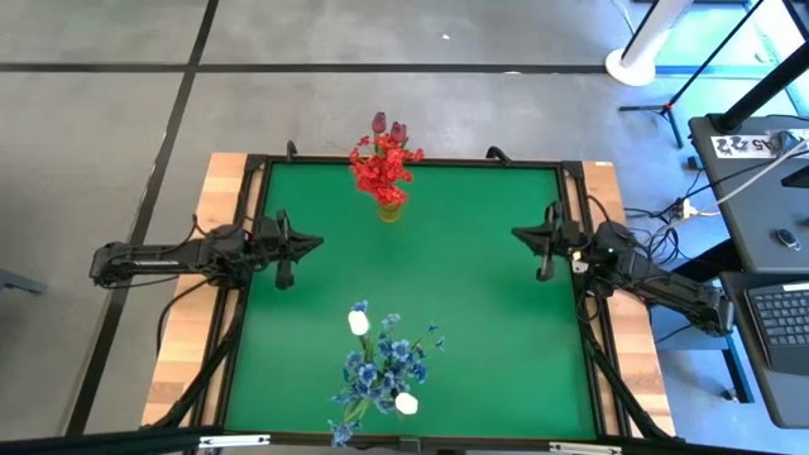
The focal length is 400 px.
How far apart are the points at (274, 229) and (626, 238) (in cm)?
71.5
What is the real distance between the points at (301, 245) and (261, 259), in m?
0.09
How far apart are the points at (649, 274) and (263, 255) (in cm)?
83.0
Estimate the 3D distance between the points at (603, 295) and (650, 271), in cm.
12.7
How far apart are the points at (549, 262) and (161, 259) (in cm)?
82.5
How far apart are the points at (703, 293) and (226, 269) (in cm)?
103.6
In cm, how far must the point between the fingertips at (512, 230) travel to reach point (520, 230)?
1.7
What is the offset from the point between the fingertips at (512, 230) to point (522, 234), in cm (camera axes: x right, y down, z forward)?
1.9, 0.8, -1.2
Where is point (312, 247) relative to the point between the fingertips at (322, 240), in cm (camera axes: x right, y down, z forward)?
-2.1, 1.4, -0.9
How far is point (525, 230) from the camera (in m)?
0.89
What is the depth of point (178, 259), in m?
0.86
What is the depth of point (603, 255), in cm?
83.7
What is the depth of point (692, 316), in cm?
90.1
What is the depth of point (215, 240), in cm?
80.1
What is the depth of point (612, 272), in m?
0.85
